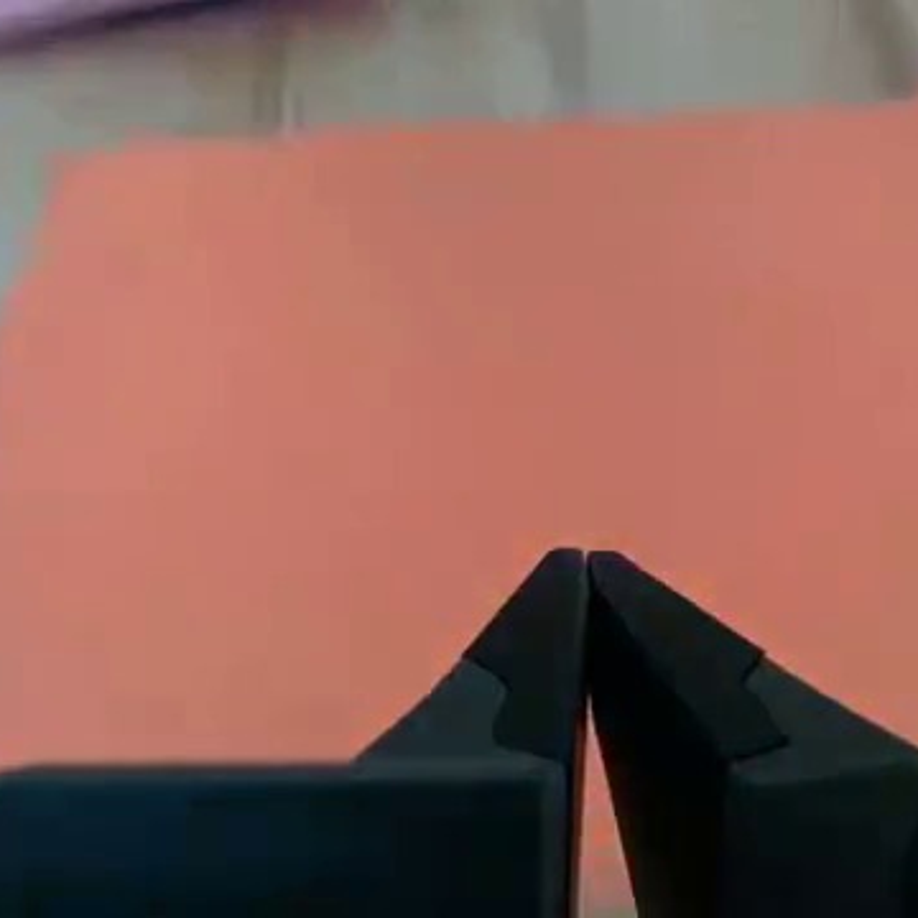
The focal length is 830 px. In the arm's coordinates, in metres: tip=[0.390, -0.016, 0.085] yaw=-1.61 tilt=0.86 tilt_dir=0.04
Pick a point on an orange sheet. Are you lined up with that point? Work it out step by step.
Orange sheet: pixel (396, 358)
Where the gripper would land if lowered straight down: (593, 726)
Offset right in the picture ≈ -0.050 m
Offset up in the picture ≈ 0.098 m
Picture right, in the arm's axes = (cos(yaw), sin(yaw)) = (cos(-1.61), sin(-1.61)) = (-0.039, -0.999)
Picture up, in the arm's axes = (-sin(yaw), cos(yaw)) = (0.999, -0.039)
Move = offset right × picture right + offset up × picture up = -0.050 × (-0.039, -0.999) + 0.098 × (0.999, -0.039) = (0.100, 0.046) m
Target = tip + move = (0.390, -0.016) + (0.100, 0.046) = (0.490, 0.030) m
Distance to move = √(0.100² + 0.046²) = 0.110 m
Lined up (within 0.02 m)? 0.110 ≥ 0.02, so no
